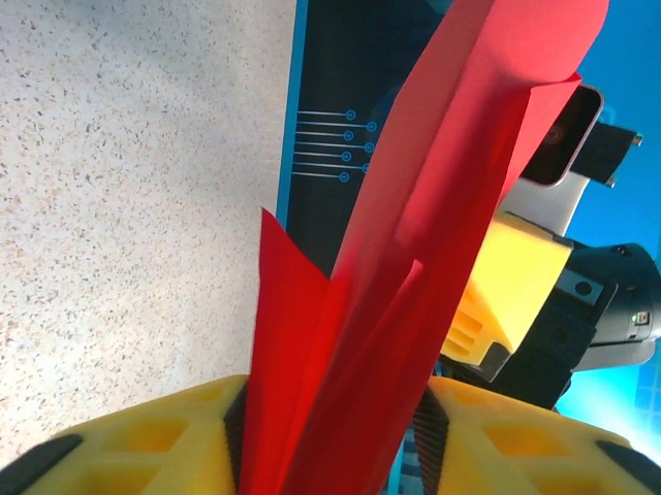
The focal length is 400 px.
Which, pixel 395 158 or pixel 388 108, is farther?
pixel 388 108

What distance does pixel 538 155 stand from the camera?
0.550 ft

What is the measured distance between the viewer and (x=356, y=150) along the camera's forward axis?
2.333 ft

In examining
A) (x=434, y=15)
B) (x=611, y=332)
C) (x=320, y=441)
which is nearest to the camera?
(x=320, y=441)

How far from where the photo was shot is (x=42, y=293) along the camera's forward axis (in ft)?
0.786

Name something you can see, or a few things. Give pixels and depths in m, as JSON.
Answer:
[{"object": "paper", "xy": [413, 258], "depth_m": 0.081}]

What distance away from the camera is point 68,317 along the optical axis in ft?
0.854

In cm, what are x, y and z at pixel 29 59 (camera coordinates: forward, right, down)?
(21.5, -16.3, -10.2)

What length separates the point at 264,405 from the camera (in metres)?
0.082

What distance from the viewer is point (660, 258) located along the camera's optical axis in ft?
1.717

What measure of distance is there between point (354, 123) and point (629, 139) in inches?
23.05

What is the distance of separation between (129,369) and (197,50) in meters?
0.291

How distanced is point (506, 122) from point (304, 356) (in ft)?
0.225

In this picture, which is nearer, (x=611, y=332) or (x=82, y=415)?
(x=611, y=332)

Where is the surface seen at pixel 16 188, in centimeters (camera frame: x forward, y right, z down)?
(21.6, -17.1, -3.2)

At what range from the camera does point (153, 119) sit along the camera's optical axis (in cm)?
32.2

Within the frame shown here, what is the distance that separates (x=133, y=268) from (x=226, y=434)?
0.288m

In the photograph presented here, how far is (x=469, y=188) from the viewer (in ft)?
0.279
